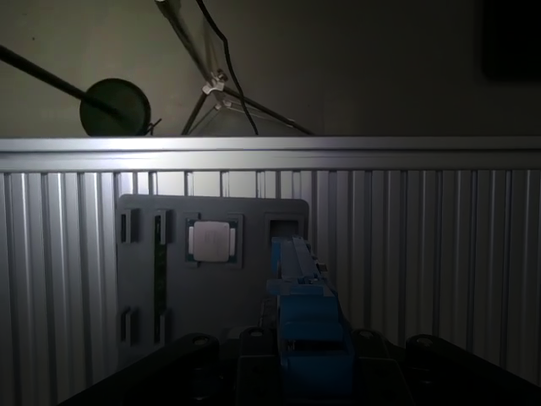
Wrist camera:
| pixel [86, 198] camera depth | 0.36 meters |
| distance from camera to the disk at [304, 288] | 0.13 meters |
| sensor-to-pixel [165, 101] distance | 1.16 meters |
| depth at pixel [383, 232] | 0.37 meters |
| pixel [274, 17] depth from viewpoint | 1.15 meters |
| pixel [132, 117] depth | 1.11 meters |
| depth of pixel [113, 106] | 1.12 meters |
